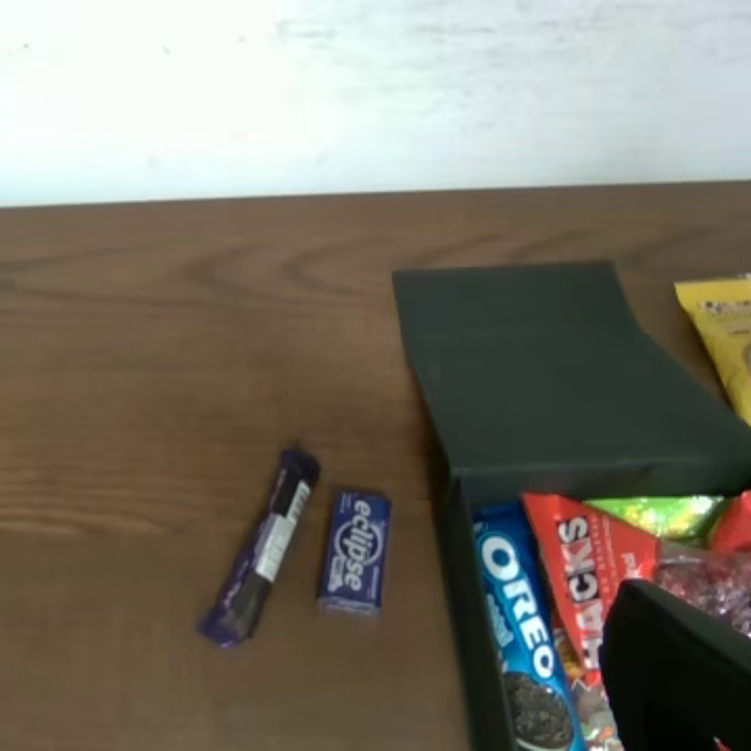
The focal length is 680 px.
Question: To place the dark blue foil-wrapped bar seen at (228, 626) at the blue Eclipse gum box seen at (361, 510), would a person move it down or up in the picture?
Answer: Up.

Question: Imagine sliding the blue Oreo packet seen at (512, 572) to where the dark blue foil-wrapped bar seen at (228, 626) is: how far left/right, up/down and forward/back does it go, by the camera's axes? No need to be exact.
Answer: 18 centimeters to the left / 4 centimeters down / 1 centimeter forward.

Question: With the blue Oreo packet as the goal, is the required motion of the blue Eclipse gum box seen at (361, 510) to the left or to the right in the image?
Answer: Right.

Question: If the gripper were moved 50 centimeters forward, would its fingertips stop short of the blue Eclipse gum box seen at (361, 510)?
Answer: No.

